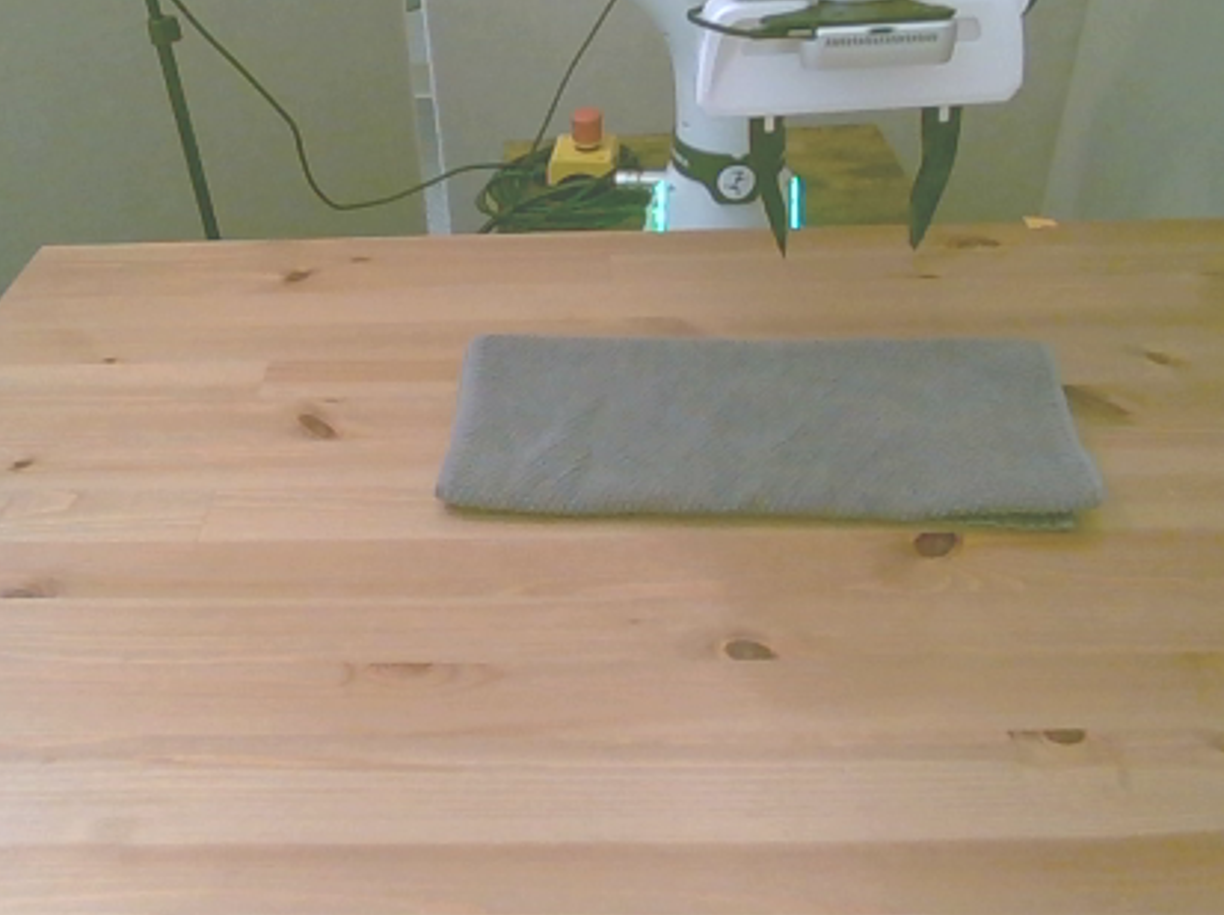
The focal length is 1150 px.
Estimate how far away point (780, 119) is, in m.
0.723
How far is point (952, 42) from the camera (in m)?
0.690
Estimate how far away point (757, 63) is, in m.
0.701
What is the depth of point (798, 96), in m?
0.709
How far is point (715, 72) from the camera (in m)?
0.703
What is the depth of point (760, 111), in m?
0.715
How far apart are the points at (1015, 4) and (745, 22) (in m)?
0.157
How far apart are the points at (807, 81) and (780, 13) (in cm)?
4.8
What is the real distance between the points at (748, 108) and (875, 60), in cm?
8.0
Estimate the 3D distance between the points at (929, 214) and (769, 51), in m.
0.155
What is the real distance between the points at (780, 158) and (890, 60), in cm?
8.8
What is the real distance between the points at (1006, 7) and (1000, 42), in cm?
2.1
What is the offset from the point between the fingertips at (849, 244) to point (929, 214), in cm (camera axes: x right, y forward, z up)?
4.6, -2.4, 1.8
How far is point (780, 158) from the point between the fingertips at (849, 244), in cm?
8.2
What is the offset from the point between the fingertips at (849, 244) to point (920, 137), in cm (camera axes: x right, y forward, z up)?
3.4, -4.4, 6.4
